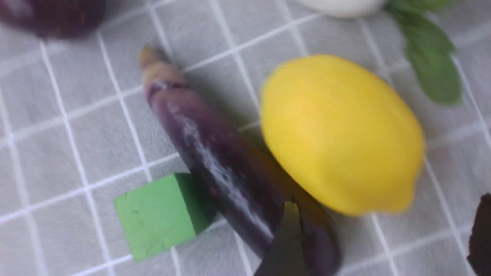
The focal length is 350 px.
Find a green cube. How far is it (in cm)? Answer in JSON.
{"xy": [161, 212], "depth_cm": 17.9}
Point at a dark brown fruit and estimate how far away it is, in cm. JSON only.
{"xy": [55, 18], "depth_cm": 18.9}
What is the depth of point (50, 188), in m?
0.22
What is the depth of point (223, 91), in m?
0.22
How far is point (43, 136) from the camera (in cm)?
22.7
